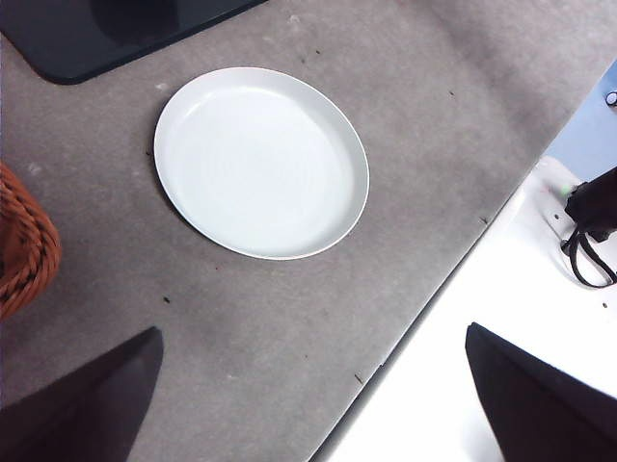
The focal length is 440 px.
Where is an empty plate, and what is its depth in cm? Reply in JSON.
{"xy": [261, 160], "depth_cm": 38.9}
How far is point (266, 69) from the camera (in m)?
0.413
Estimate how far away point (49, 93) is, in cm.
34.7
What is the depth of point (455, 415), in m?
0.363
